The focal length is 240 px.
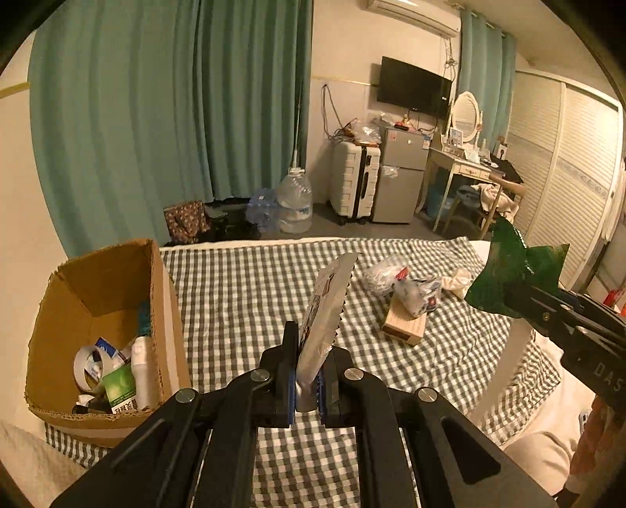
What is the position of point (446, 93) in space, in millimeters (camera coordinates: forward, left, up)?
(1429, -1265, 1543)

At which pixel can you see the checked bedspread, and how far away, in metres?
(243, 289), 0.452 metres

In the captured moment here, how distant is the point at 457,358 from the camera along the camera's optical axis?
0.338 m

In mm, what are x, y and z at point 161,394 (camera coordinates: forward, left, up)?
(166, 127, -114)

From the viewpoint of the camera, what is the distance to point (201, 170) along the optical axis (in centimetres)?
177.5

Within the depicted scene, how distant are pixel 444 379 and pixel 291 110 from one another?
6.486 feet

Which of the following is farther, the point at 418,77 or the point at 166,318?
the point at 418,77

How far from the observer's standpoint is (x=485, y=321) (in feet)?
1.326

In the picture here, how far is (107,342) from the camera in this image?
286mm

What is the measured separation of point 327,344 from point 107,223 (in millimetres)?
990

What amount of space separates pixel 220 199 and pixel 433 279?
6.579ft

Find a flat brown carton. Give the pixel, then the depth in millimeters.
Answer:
(403,328), 367 millimeters

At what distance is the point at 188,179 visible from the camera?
164.3 centimetres

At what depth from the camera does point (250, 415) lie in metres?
0.061

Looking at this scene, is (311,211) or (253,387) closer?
(253,387)

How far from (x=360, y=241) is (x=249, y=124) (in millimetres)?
1670

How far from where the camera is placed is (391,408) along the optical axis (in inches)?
2.41

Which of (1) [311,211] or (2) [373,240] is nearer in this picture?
(2) [373,240]

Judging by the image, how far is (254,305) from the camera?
422 millimetres

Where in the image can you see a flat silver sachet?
(322, 308)
